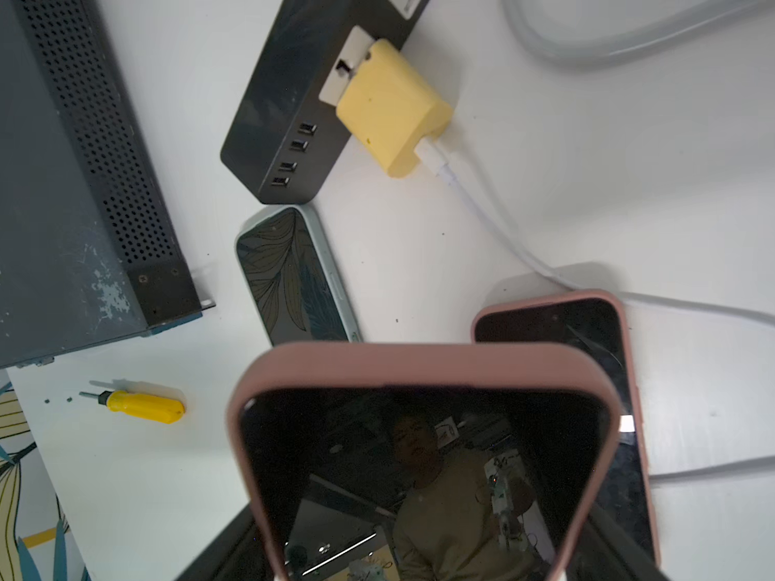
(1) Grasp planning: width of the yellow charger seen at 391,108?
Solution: 1.8 in
